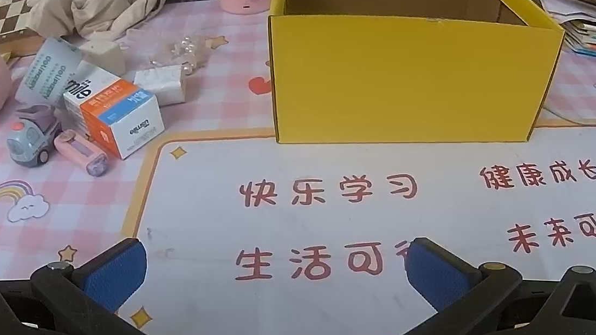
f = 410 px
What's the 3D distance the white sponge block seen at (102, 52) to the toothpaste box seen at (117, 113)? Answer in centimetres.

13.7

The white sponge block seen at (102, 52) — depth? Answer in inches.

16.7

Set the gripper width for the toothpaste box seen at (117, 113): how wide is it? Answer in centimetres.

6.4

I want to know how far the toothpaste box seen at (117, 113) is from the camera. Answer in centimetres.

33.0

